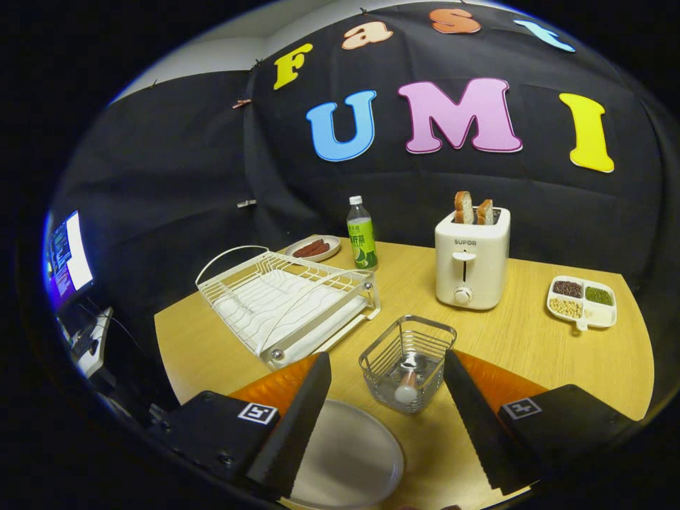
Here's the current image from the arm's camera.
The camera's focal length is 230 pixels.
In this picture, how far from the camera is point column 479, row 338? 27.9 centimeters
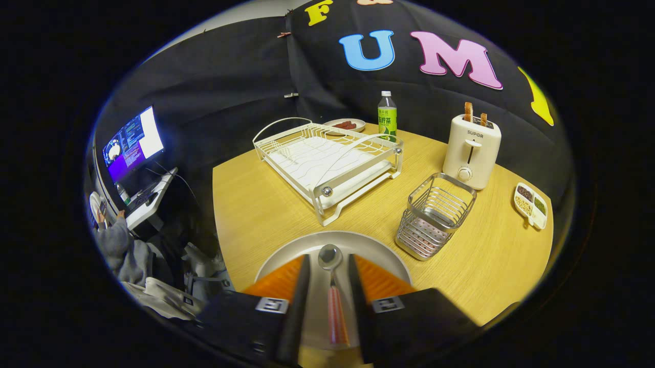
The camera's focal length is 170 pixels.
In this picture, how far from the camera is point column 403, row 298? 6.3 centimeters
